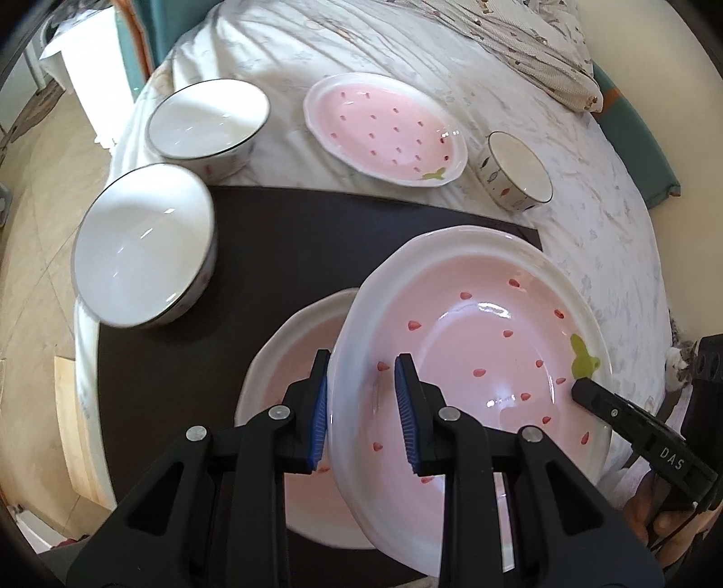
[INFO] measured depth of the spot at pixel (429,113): 32 cm
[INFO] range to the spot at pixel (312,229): 23 cm
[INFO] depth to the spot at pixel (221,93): 19 cm
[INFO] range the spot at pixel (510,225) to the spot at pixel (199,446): 36 cm
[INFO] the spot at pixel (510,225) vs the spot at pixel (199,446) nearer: The spot at pixel (199,446)
